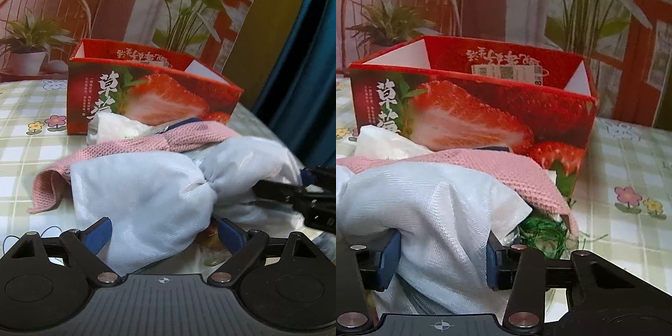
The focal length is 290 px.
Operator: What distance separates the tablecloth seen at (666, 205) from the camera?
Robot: Approximately 14.4 in.
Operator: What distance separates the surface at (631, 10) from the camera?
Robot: Approximately 20.7 in.
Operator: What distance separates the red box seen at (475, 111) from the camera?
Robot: Approximately 12.7 in.
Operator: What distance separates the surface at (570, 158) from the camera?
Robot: Approximately 12.9 in.
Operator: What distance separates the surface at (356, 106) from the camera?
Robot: Approximately 14.0 in.
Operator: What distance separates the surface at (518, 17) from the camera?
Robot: Approximately 24.1 in.
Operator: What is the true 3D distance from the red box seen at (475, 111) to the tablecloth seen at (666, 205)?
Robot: Somewhere around 11.5 in.
